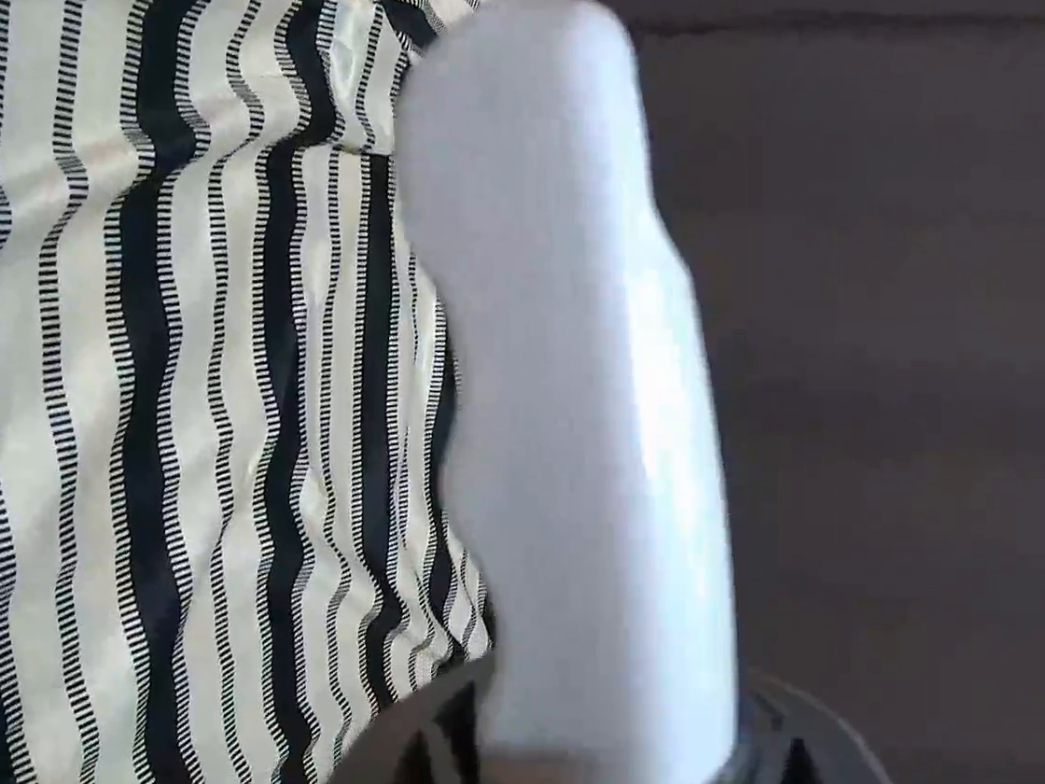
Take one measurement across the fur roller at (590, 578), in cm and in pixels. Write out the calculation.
Physical size ≈ 2.3 cm
Opposite edges: (490, 593), (731, 558)
Apparent size = √((731 - 490)² + (593 - 558)²) = 244 px
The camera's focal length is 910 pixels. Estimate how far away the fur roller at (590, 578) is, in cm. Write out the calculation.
Distance = focal length × physical size / apparent size = 910 × 2.3 / 244 = 8.6 cm
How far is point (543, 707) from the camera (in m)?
0.085
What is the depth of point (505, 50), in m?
0.078
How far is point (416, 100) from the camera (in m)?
0.080
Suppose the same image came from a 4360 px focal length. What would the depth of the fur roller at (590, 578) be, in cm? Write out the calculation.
Distance = focal length × physical size / apparent size = 4360 × 2.3 / 244 = 41.1 cm
